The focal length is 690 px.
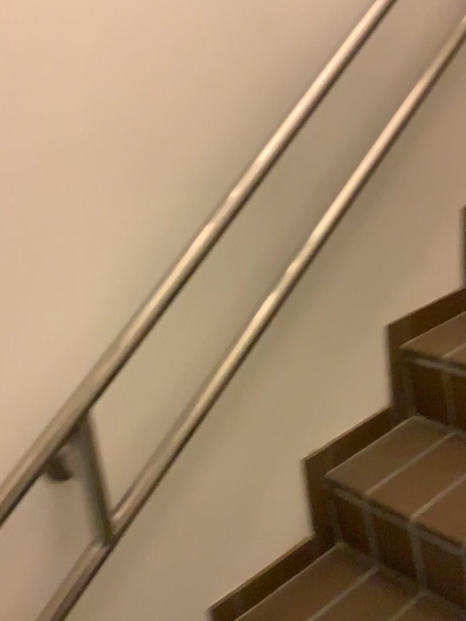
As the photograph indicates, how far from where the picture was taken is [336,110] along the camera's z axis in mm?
1280

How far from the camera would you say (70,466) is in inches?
39.8

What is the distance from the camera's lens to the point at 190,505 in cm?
119

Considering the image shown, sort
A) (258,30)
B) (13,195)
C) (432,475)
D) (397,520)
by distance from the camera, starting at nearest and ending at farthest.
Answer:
(13,195) → (258,30) → (397,520) → (432,475)

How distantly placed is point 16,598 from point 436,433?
0.90 m

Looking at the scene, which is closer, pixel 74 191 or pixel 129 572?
pixel 74 191

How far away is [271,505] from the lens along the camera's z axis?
53.2 inches

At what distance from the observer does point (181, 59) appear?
1024 mm

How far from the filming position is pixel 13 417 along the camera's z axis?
37.6 inches

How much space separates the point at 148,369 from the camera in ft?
3.55

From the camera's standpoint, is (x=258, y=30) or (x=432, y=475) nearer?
(x=258, y=30)

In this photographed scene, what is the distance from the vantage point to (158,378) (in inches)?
43.5

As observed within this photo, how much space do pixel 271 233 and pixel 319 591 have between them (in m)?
0.70

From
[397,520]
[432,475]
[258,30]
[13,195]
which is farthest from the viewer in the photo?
[432,475]

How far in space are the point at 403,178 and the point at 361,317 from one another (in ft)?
0.99

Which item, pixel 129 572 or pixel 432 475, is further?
pixel 432 475

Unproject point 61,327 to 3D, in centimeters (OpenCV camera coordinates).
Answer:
(-24, 2, 98)

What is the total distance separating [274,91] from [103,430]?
0.62 meters

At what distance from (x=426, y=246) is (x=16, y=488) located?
40.8 inches

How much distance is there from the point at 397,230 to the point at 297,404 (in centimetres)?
43

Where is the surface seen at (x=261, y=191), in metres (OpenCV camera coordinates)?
(0.05, -0.20, 1.18)

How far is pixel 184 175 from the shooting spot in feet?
3.51

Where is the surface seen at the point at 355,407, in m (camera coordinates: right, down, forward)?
(0.26, 0.21, 1.47)
